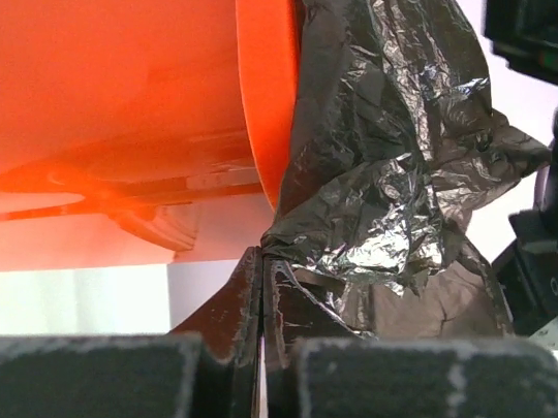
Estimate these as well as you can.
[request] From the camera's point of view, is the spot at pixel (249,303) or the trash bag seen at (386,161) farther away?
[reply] the trash bag seen at (386,161)
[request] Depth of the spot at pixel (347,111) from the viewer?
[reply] 14.1 centimeters
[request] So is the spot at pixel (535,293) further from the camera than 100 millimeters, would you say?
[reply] yes
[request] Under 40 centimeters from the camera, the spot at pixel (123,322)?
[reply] no
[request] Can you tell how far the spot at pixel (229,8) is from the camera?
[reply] 17.4 centimeters
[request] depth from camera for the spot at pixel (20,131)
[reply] 20.0 centimeters
